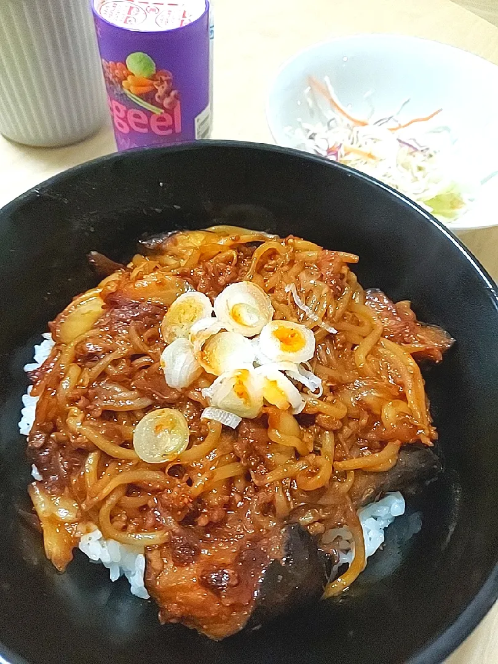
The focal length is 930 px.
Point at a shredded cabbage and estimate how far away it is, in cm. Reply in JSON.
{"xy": [387, 151], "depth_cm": 44.5}
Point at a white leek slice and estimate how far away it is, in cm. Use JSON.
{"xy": [160, 436], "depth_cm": 31.5}
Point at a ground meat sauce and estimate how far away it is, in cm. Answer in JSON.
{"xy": [247, 506], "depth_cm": 31.6}
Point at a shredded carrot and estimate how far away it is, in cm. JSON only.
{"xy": [333, 101], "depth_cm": 46.1}
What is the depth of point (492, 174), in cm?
43.3
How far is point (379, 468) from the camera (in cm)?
32.1
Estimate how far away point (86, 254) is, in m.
0.37
